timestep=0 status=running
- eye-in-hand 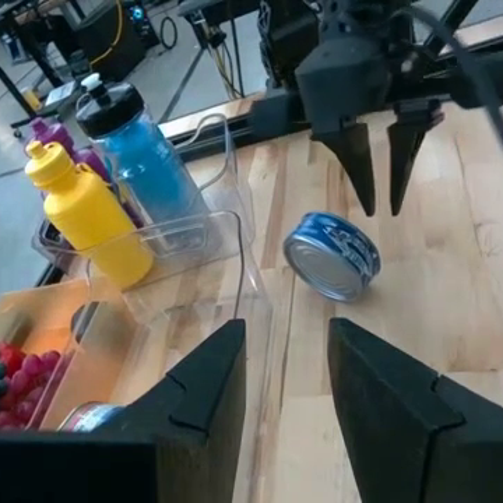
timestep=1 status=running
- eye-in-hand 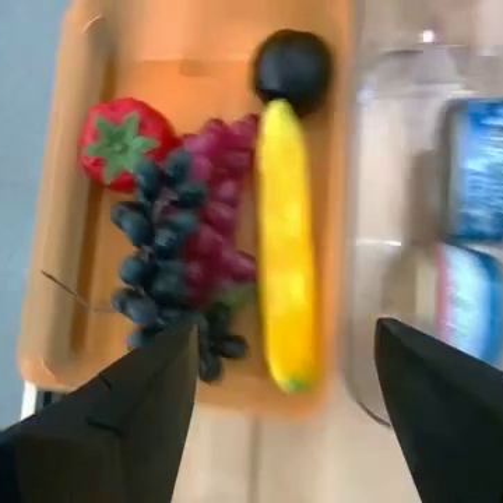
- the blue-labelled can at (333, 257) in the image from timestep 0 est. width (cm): 7.8
